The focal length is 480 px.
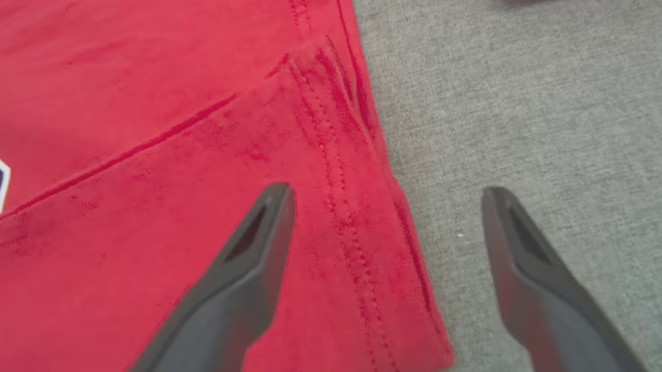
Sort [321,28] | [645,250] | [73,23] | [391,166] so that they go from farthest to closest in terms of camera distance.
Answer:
[73,23], [321,28], [391,166], [645,250]

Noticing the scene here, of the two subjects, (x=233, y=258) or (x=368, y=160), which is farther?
(x=368, y=160)

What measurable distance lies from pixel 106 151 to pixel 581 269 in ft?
0.52

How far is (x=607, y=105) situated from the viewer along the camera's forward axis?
5.28 inches

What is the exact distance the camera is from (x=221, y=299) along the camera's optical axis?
7.8 cm

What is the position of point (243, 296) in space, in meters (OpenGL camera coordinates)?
(-0.014, -0.018, -0.080)

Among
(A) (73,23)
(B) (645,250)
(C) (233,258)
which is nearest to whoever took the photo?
(C) (233,258)

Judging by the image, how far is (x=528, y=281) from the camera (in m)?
0.08

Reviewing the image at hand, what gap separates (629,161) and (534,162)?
0.083 ft

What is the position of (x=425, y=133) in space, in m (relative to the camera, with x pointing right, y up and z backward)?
(0.030, 0.016, -0.146)

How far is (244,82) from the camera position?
17.2 centimetres

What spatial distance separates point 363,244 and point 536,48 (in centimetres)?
8.6

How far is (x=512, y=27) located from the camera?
154 mm

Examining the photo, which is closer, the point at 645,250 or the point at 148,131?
the point at 645,250

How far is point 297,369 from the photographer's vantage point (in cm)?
12.8

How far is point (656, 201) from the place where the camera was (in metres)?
0.12

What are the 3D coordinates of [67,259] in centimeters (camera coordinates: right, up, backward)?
(-8.6, -2.4, -16.2)

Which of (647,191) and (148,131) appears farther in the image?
(148,131)

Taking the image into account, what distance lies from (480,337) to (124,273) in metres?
0.11

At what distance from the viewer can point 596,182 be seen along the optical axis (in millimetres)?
126

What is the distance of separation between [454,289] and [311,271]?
0.04 meters

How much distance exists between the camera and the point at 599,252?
0.12 metres

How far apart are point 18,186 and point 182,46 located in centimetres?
8.0
